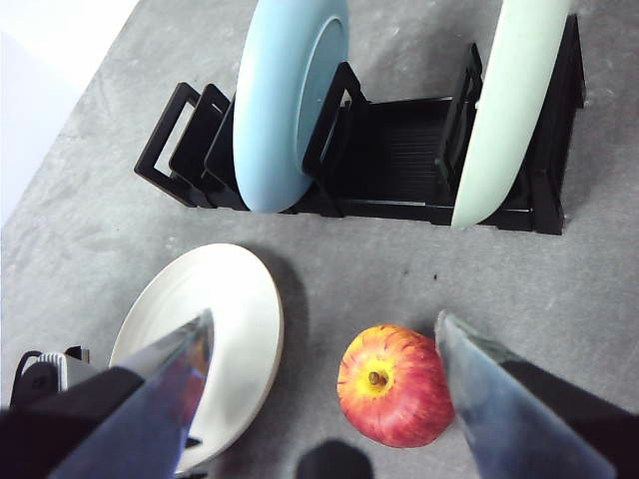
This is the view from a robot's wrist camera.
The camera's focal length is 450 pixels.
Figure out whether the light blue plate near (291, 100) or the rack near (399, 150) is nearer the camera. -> light blue plate
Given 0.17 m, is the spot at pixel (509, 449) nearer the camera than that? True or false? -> True
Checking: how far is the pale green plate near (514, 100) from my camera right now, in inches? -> 8
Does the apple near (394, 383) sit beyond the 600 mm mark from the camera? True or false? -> False
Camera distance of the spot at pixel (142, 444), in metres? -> 0.09
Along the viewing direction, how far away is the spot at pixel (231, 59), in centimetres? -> 64
